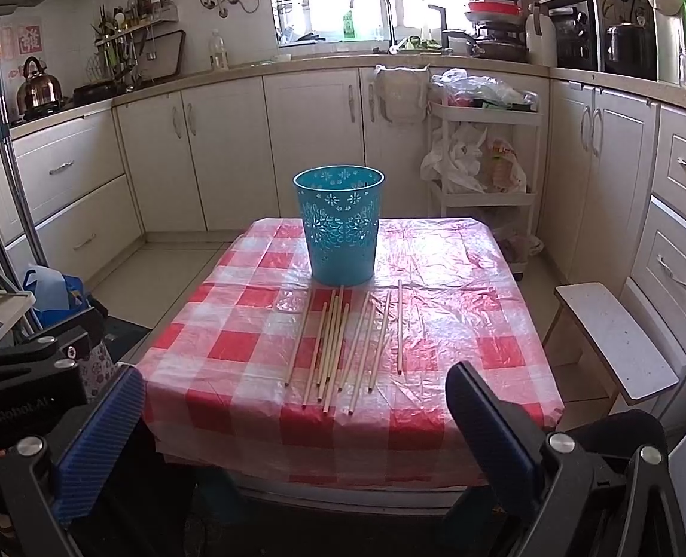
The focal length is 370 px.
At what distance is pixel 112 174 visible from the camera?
139.9 centimetres

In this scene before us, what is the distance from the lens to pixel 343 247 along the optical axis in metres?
0.522

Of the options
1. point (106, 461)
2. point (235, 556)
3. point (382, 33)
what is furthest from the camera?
point (382, 33)

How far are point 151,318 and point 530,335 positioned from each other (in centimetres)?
121.5

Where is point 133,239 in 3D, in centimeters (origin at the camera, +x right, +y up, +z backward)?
(-102.5, 19.0, -159.8)

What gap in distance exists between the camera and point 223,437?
374mm

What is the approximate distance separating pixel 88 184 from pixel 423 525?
1.657 metres

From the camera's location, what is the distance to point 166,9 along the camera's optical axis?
4.711 ft

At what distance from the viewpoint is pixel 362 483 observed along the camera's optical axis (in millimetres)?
379

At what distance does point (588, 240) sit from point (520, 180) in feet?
1.025

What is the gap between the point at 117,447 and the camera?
0.083 metres

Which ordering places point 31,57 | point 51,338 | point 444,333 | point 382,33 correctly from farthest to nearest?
point 382,33 > point 31,57 > point 444,333 > point 51,338

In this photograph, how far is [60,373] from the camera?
0.281 ft

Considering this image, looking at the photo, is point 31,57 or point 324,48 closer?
point 31,57

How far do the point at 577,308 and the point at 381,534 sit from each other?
638mm

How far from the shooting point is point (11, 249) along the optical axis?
864mm

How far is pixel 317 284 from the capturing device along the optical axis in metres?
0.569

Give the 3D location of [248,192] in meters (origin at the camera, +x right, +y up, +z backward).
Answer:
(-0.401, 0.369, -1.514)

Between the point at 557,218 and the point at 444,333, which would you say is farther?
the point at 557,218

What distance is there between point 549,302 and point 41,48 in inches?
105.53

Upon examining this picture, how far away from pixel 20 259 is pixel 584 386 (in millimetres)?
1841

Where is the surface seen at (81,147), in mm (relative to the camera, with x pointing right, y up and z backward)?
(-1070, 547, -1169)
